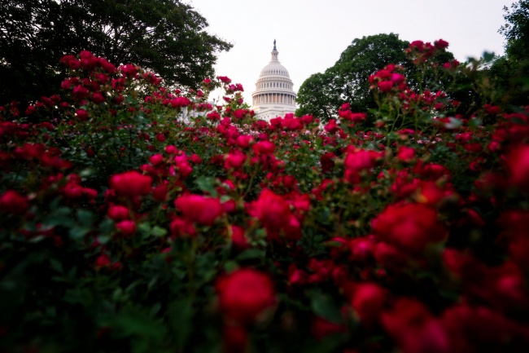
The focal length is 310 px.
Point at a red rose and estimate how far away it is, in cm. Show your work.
Location: (408, 227)
Edge pixels: (371, 222), (445, 230)
Apparent size = √((445 - 371)² + (230 - 222)²) = 74 px
Actual size ≈ 6.0 cm
Distance from the camera = focal length · actual size / apparent size = 310 · 6.0 / 74 = 25.1 cm
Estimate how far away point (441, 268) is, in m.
0.250
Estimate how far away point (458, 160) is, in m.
0.346
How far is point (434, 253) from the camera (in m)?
0.247
